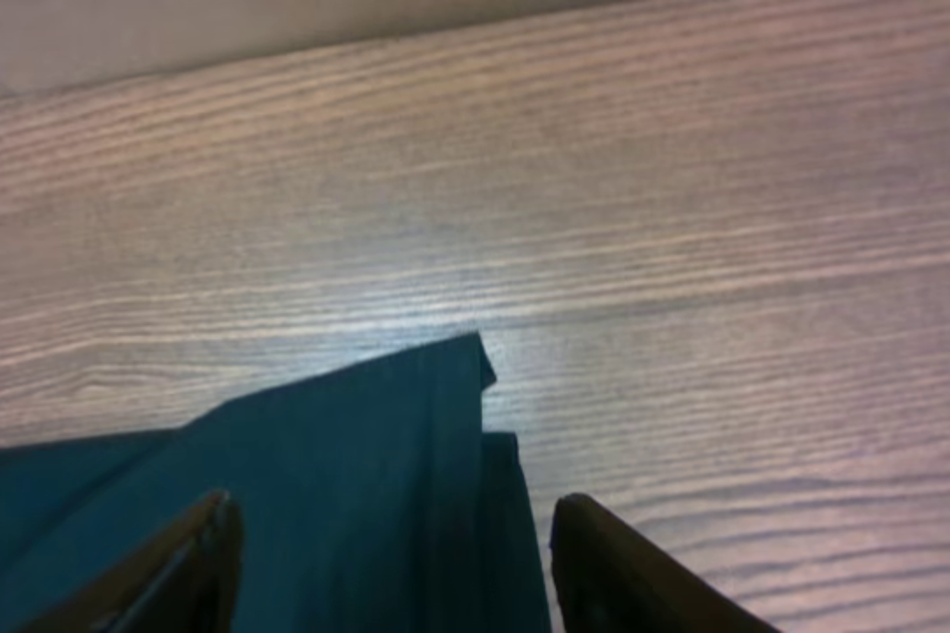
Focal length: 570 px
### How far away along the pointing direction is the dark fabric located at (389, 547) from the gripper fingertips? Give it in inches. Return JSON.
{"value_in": 4.3}

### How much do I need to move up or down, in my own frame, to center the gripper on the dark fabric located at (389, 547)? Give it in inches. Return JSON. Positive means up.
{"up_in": -4.8}

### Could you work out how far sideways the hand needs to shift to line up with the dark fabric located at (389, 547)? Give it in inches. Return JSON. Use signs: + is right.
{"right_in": -0.1}

